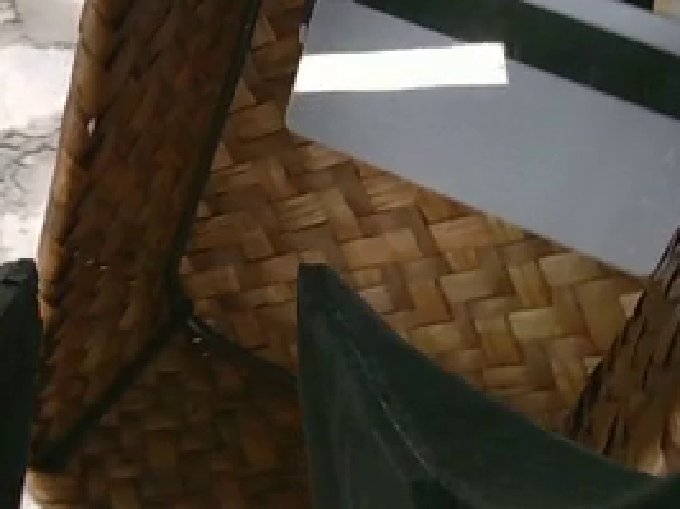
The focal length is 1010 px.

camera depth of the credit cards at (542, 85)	21.0 centimeters.
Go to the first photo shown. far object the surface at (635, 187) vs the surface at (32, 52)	The surface at (32, 52).
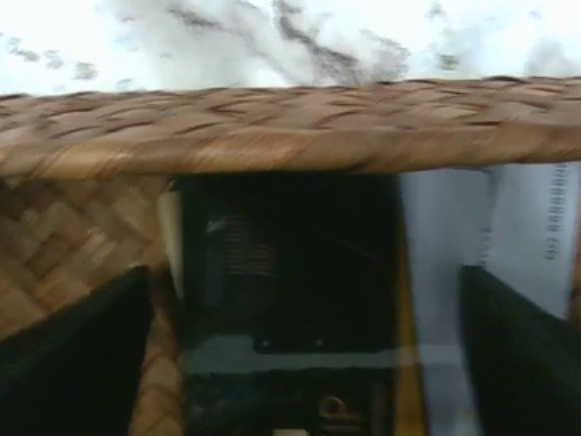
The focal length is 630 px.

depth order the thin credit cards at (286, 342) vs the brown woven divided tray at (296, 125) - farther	The thin credit cards.
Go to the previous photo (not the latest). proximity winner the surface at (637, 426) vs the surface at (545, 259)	The surface at (637, 426).
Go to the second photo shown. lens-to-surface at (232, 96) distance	12.3 centimeters.
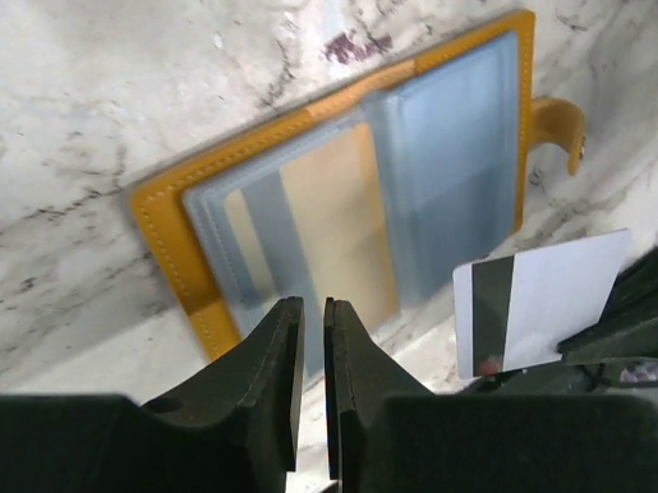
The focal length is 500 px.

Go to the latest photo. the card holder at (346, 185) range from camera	16.2 centimeters.
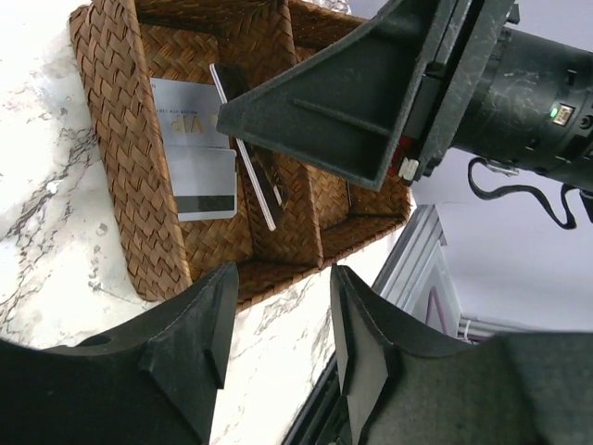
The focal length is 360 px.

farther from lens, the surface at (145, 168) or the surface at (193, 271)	The surface at (193, 271).
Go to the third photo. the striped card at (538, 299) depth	16.6 centimeters.
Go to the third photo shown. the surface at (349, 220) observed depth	16.8 centimeters.
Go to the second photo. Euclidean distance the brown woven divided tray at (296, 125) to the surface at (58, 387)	5.6 centimeters.
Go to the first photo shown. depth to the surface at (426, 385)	9.8 centimeters.
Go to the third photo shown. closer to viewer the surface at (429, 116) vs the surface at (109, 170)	The surface at (109, 170).
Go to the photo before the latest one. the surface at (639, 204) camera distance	33.0 centimeters.
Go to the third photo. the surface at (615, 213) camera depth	31.5 centimeters.
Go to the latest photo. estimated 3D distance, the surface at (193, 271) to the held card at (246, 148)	13.6 centimeters.
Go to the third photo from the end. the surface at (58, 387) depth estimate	9.9 centimeters.
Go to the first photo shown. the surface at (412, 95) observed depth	22.0 centimeters.
